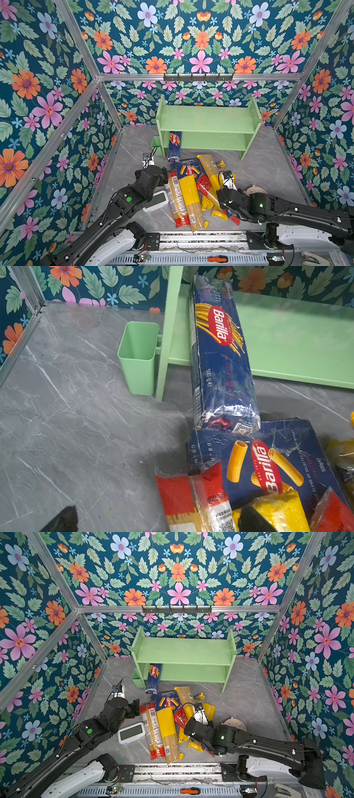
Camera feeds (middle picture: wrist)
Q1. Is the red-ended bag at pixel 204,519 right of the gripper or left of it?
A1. right

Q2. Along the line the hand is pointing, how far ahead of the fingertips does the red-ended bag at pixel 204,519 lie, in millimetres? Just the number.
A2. 74

